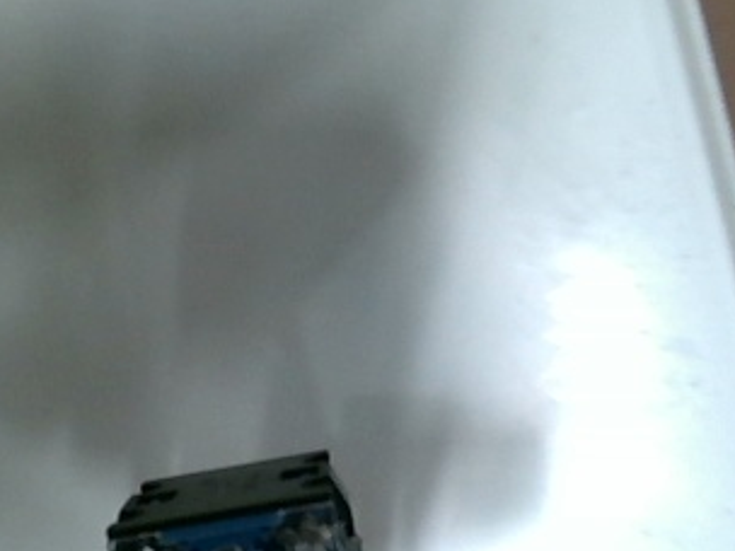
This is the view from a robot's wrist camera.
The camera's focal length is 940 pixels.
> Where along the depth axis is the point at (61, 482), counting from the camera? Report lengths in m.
It's about 0.198 metres away.
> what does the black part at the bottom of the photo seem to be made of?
it looks like it's made of plastic.
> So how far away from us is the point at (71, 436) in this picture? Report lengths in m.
The point at (71, 436) sits about 0.198 metres away.
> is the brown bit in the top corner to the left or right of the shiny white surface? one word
right
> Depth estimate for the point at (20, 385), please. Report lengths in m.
I'd estimate 0.198 metres.
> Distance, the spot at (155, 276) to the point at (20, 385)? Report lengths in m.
Approximately 0.038 metres.
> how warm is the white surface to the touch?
i can't tell its temperature from a photo.
